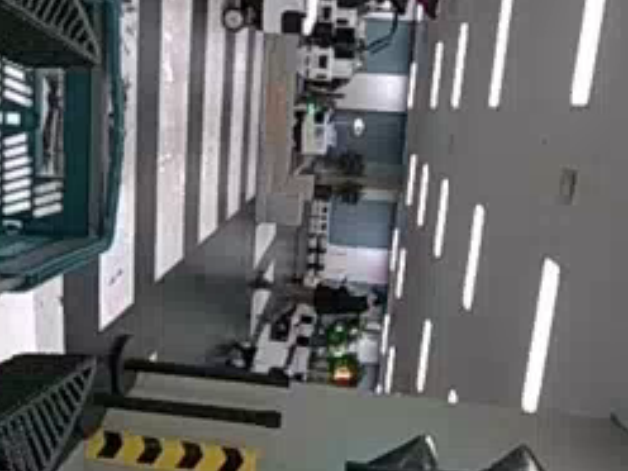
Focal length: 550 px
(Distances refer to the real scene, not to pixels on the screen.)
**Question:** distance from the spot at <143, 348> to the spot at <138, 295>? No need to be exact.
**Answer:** 0.38 m

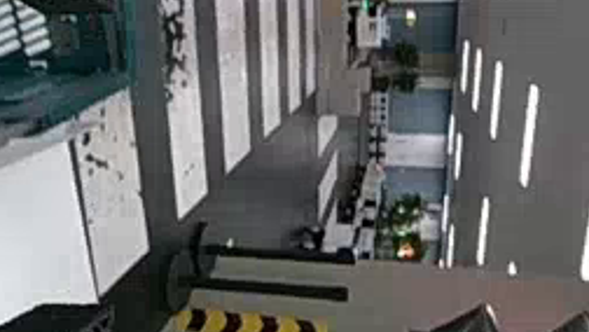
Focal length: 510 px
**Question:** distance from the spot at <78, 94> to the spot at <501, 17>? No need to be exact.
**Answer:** 8.72 m

